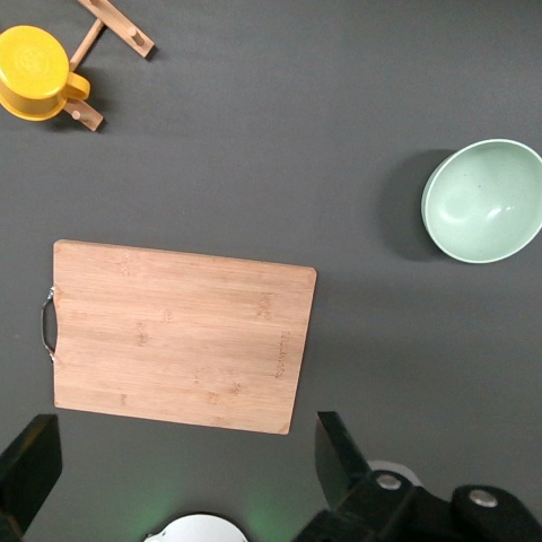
Right or left: which way to slide the gripper toward the wooden cutting board at <172, 335>? left
Tell me the distance from the camera to the wooden cutting board at <172, 335>. I need it in meters. 0.573
